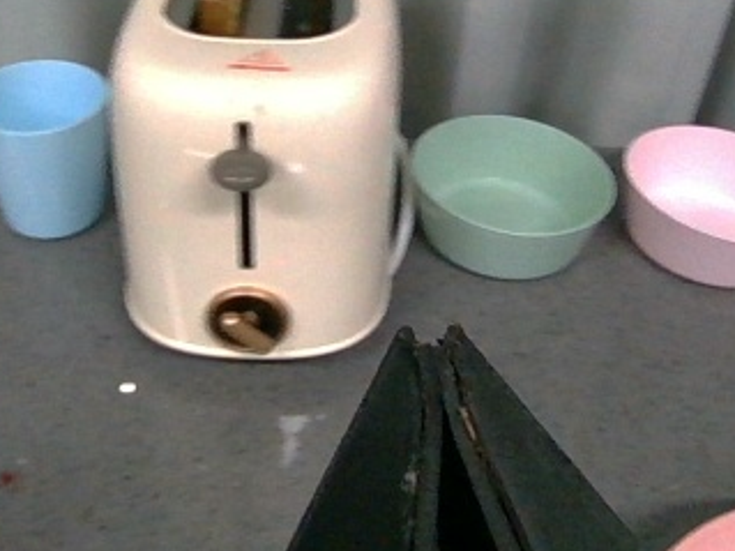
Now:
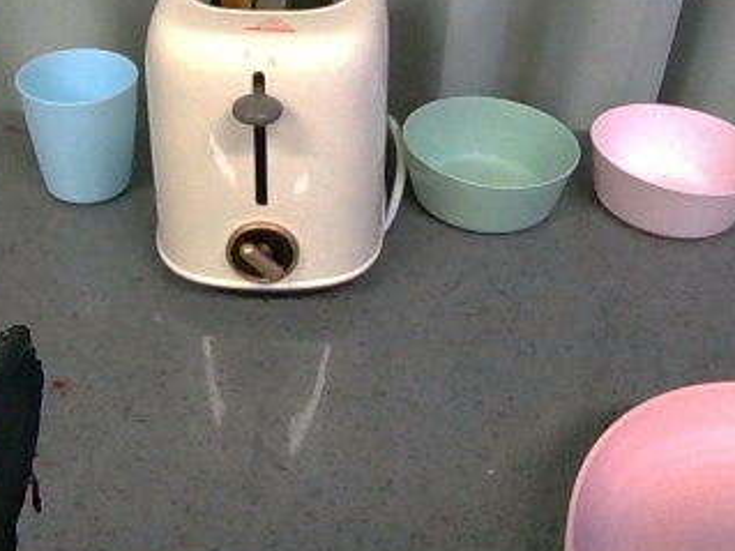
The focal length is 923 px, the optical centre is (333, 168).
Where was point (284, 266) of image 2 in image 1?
[272, 335]
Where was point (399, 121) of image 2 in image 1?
[408, 143]
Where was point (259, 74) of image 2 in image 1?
[244, 125]
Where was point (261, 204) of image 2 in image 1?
[246, 268]
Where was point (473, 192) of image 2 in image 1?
[491, 236]
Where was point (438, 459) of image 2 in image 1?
out of view
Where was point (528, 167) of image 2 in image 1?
[553, 197]
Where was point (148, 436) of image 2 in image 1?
[110, 550]
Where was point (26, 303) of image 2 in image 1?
out of view
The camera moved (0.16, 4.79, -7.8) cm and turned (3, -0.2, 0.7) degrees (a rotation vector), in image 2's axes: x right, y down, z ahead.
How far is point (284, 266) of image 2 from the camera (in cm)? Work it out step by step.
Same point in image 1: (272, 335)
Lens distortion: small
Without the rotation = (272, 335) rotated by (-3, 0.2, -0.7) degrees = (277, 386)
Disparity in y = 386 − 266 = 120 px
Pixels from centre = 386 − 168 = 218 px
Depth = (focal length × move down − pixels from centre × move ahead) ÷ disparity = (923 × 4.79 − 218 × (-7.8)) ÷ 120 = (4421.17 − (-1700.4)) ÷ 120 = 6121.57 ÷ 120 = 51.0 cm
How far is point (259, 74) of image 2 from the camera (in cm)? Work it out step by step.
Same point in image 1: (244, 125)
Lens distortion: small
Without the rotation = (244, 125) rotated by (-3, 0.2, -0.7) degrees = (247, 174)
Disparity in y = 174 − 74 = 100 px
Pixels from centre = 174 − 168 = 6 px
Depth = (focal length × move down − pixels from centre × move ahead) ÷ disparity = (923 × 4.79 − 6 × (-7.8)) ÷ 100 = (4421.17 − (-46.8)) ÷ 100 = 4467.97 ÷ 100 = 44.7 cm
